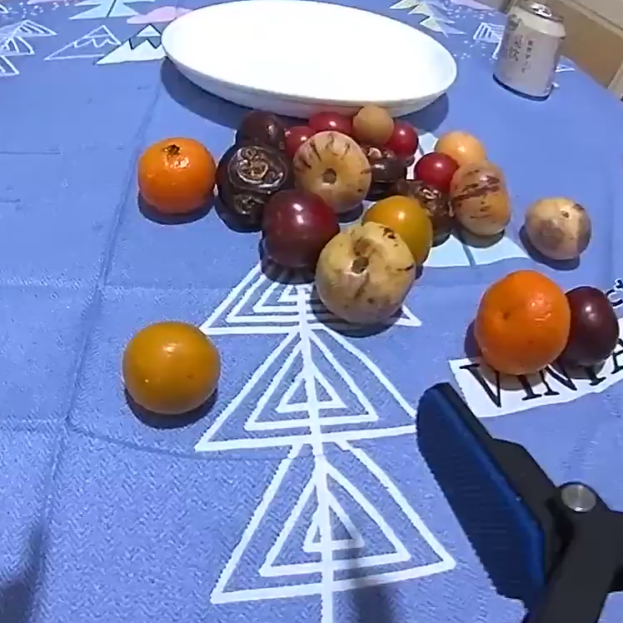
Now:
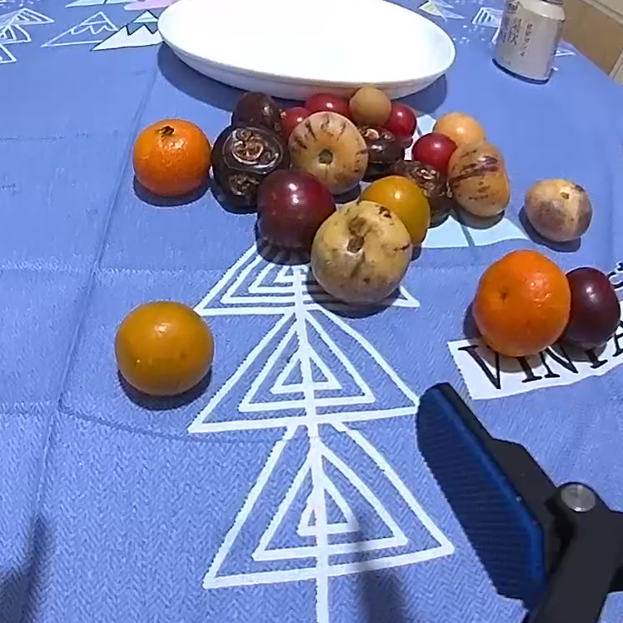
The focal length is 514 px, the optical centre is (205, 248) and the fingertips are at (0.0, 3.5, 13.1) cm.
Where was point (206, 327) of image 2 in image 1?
[212, 346]
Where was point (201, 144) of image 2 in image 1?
[207, 163]
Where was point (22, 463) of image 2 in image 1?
[29, 479]
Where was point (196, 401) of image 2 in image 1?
[202, 419]
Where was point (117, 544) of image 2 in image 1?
[125, 558]
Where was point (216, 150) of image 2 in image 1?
[221, 169]
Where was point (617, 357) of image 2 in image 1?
[615, 374]
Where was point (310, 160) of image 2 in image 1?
[314, 179]
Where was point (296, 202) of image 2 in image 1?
[300, 222]
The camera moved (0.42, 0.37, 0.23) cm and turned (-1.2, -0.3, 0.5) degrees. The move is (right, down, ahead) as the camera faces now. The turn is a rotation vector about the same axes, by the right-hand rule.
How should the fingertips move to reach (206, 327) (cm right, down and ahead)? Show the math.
In image 1: (212, 346)
Lens distortion: too large to triangulate
Estimated depth: about 19.5 cm
Right of the camera = (x - centre x) * depth / focal length = (206 - 205) * 19.5 / 514 = 0.0 cm
Down from the camera = (y - centre y) * depth / focal length = (327 - 248) * 19.5 / 514 = 3.0 cm
Offset = (right, down, depth) - fingertips = (0.0, 3.0, 19.5) - (0.0, 3.5, 13.1) = (0.0, -0.5, 6.4) cm
Would closing now pinch that exact spot? no
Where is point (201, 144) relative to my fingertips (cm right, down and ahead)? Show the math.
In image 1: (207, 163)
Lens distortion: small
Without the rotation = (207, 163) rotated by (1.2, 0.3, -0.5) degrees = (209, 152)
Shift in x = 209 - 201 = 8 px, too small to triangulate
Estimated depth: about 28.0 cm
Right of the camera = (x - centre x) * depth / focal length = (201 - 205) * 28.0 / 514 = -0.2 cm
Down from the camera = (y - centre y) * depth / focal length = (144 - 248) * 28.0 / 514 = -5.7 cm
Offset = (right, down, depth) - fingertips = (-0.2, -5.7, 28.0) - (0.0, 3.5, 13.1) = (-0.2, -9.2, 14.9) cm
Would closing now pinch that exact spot? no
